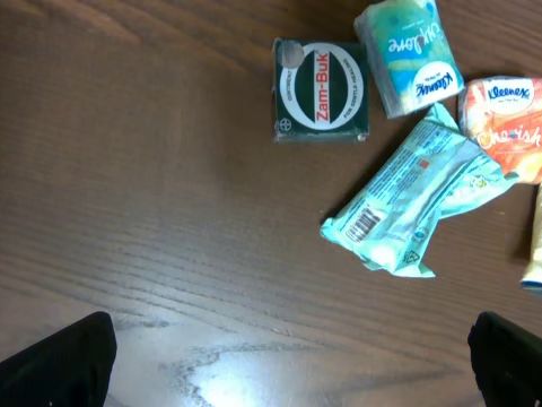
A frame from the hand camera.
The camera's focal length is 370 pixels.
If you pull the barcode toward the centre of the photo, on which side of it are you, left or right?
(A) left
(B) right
A
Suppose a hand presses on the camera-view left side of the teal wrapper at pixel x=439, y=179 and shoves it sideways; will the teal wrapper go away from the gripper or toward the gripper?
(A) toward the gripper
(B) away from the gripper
B
